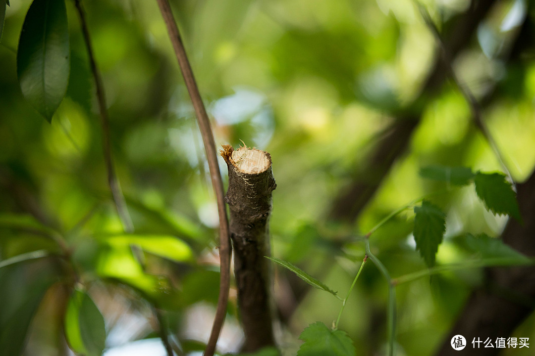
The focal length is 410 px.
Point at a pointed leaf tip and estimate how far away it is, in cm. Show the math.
Position in the image: (302, 275)
Edges: (265, 256), (336, 294)
Size in the image = sqrt((336 - 265)^2 + (294 - 256)^2) = 81 px
Actual size: about 3.8 cm
Depth = focal length * actual size / size in the image = 410 * 3.8 / 81 = 19.2 cm
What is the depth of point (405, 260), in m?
0.410
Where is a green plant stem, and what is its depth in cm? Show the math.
Position in the image: (349, 291)
Edges: (334, 329), (366, 255)
Size in the image = sqrt((366 - 334)^2 + (329 - 255)^2) = 81 px
Actual size: about 3.9 cm
Depth = focal length * actual size / size in the image = 410 * 3.9 / 81 = 19.7 cm
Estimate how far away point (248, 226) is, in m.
0.215
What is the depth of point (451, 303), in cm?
42.6
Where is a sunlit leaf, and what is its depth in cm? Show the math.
Position in the image: (155, 245)
Edges: (106, 237), (192, 253)
Size in the image = sqrt((192 - 106)^2 + (253 - 237)^2) = 87 px
Actual size: about 7.1 cm
Depth = focal length * actual size / size in the image = 410 * 7.1 / 87 = 33.5 cm
